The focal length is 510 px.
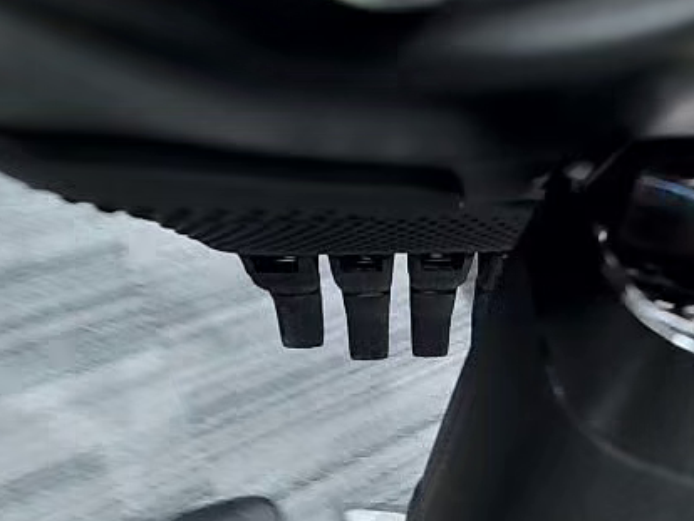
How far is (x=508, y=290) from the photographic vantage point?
68mm

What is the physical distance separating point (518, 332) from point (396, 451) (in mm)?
554

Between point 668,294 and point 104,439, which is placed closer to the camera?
point 668,294

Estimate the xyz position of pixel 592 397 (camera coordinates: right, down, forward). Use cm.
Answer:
(2.9, 1.6, 5.6)

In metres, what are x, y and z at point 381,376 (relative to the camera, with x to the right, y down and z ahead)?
(0.041, 0.139, 0.602)

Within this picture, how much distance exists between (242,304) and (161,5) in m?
0.567

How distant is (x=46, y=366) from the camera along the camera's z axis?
56.8cm

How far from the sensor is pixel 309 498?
554 millimetres

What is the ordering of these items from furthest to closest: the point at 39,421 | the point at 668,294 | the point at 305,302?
the point at 39,421 → the point at 305,302 → the point at 668,294

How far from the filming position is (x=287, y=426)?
1.882 ft

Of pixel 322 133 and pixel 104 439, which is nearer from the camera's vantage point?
pixel 322 133

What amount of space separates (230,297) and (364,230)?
0.544 meters

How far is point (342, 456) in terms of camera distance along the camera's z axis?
569 millimetres

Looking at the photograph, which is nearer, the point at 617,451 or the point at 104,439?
the point at 617,451

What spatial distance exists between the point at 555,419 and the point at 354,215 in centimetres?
4.0

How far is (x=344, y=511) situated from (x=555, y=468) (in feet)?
1.807

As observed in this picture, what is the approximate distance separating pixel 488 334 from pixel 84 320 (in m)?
0.594

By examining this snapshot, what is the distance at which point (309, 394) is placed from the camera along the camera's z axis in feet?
1.921

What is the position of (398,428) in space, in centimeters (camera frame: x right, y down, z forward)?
(6.0, 19.8, 58.2)

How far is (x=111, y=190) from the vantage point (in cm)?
7.2

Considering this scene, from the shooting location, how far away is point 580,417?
5.7cm

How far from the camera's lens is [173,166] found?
0.068 metres

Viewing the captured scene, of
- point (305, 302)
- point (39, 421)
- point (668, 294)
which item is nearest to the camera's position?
point (668, 294)
